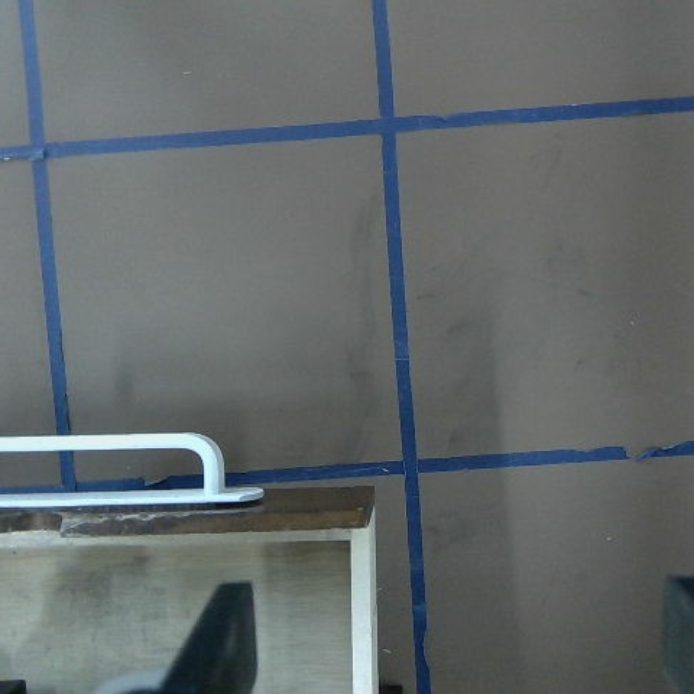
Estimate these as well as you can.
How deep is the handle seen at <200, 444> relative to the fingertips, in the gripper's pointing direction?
18 centimetres.

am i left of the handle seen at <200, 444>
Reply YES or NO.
NO.

